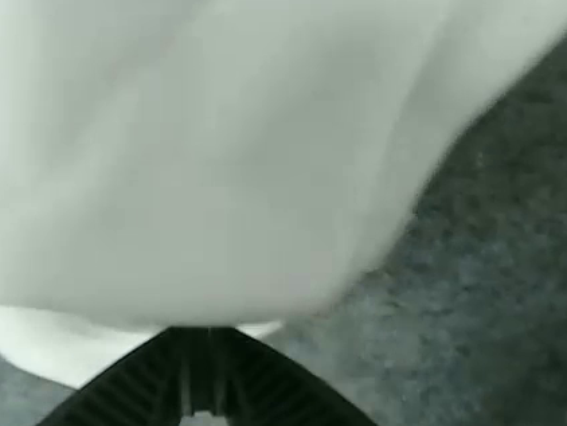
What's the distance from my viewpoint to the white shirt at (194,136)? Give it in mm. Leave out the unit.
137
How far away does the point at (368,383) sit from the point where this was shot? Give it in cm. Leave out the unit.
13.9
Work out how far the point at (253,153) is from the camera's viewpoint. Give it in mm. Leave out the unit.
138
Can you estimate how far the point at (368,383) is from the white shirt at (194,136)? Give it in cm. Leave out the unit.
6.9
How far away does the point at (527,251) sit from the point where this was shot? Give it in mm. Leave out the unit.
130
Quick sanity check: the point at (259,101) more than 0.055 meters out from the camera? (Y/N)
Y
